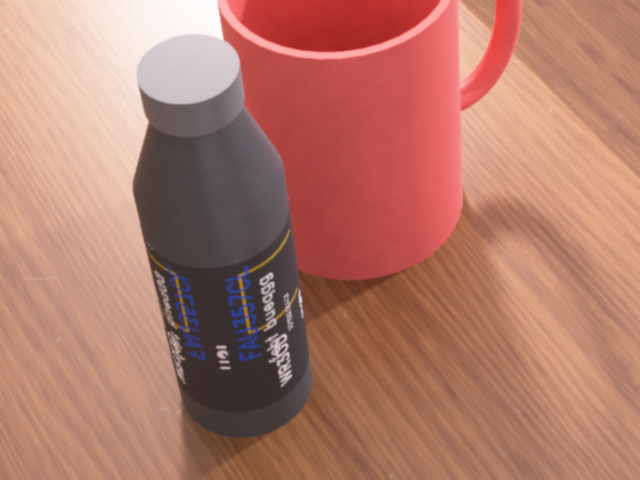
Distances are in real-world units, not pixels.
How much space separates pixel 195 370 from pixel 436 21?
14.0cm

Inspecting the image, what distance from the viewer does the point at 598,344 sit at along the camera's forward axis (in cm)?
58.8

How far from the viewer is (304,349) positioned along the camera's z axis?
56.5 cm

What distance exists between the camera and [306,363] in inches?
22.48

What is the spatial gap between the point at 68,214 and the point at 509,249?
0.568 ft

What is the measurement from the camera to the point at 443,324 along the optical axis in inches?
23.60

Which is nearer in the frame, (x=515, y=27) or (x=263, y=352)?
(x=263, y=352)

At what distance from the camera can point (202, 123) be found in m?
0.473

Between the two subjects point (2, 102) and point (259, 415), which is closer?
point (259, 415)

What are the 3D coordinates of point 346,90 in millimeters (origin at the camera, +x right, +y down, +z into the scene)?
(9, -49, 545)

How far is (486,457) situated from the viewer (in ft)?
1.837

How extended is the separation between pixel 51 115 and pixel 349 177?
17.0 centimetres

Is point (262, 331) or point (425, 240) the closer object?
point (262, 331)

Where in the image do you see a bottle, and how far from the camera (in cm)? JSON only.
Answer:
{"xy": [219, 241], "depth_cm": 49.8}

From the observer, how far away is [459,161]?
2.017 ft

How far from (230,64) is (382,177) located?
0.381 ft

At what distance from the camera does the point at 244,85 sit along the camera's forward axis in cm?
56.7

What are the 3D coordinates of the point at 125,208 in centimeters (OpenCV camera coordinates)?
(-7.6, -1.2, 65.1)
